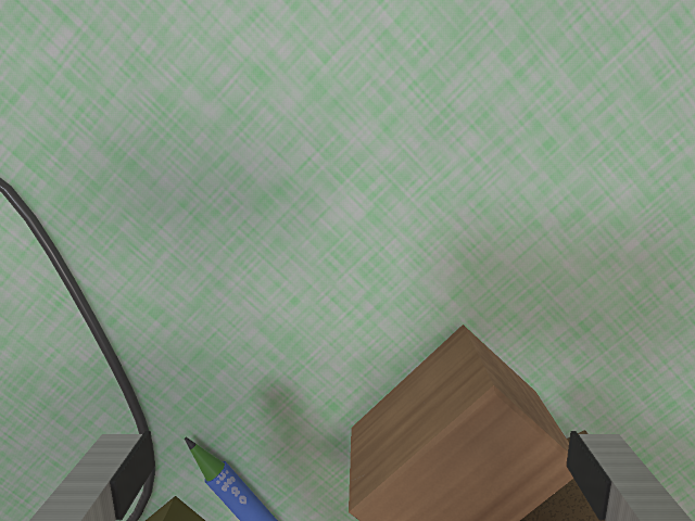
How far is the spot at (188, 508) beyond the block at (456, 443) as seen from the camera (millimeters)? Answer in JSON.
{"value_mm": 71}
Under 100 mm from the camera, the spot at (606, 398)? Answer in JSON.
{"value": false}
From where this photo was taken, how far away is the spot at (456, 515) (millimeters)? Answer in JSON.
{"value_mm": 162}
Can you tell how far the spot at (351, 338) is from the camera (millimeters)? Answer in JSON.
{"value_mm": 201}
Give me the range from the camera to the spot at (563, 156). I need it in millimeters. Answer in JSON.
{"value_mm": 178}
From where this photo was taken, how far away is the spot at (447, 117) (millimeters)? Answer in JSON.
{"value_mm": 176}
